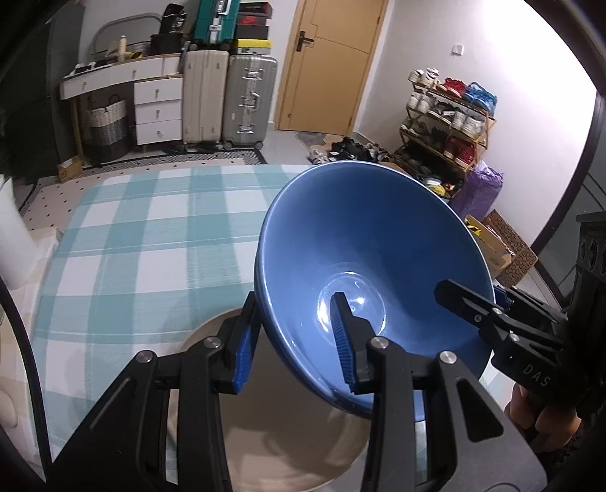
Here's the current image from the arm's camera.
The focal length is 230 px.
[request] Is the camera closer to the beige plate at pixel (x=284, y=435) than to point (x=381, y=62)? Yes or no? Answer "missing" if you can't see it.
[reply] Yes
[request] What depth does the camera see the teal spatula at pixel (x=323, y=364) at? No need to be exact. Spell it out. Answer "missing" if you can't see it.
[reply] missing
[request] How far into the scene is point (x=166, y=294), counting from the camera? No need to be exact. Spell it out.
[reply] Thirty-one centimetres
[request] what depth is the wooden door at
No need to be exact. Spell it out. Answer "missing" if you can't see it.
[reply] Two hundred ten centimetres
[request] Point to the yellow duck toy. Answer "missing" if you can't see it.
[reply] missing
